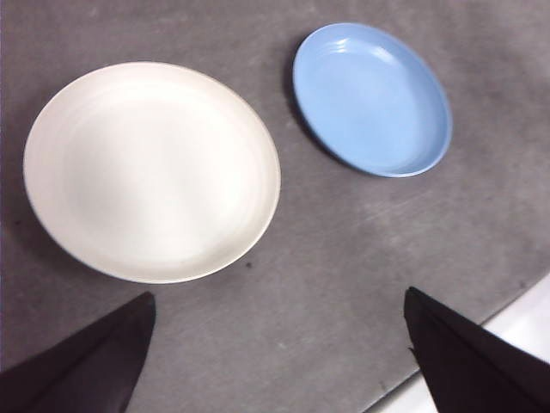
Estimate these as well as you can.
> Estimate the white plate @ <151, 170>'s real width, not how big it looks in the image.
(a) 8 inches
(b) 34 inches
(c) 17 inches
a
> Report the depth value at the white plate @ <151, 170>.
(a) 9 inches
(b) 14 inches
b
